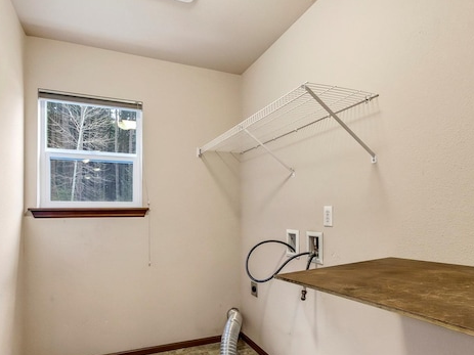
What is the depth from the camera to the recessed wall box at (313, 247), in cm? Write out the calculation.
Opposite edges: (315, 231), (315, 264)
Actual span across the view ≈ 19.1 cm
Apparent span = 264 − 231 = 33 px
Focal length ≈ 290 px
Distance from the camera = focal length × actual span ÷ apparent span = 290 × 19.1 ÷ 33 = 167.8 cm
